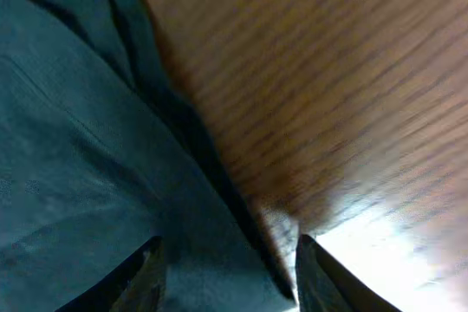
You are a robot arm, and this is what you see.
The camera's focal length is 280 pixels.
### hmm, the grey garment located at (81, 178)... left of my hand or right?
For the grey garment located at (81, 178), it's left.

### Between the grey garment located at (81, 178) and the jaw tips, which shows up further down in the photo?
The jaw tips are further down in the photo.

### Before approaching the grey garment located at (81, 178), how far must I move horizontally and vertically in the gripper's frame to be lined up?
It's 2.1in left and 0.8in up in the gripper's frame.

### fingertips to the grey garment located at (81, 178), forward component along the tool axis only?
0.7in more.

